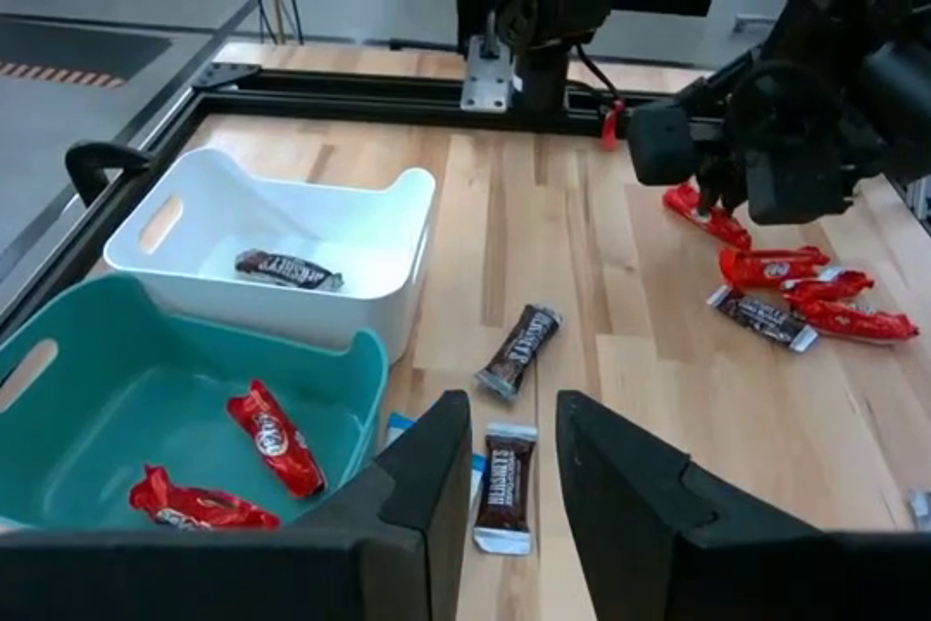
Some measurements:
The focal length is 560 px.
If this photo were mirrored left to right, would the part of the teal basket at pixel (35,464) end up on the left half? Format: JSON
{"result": "no"}
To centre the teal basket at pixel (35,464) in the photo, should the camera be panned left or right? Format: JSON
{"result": "left"}
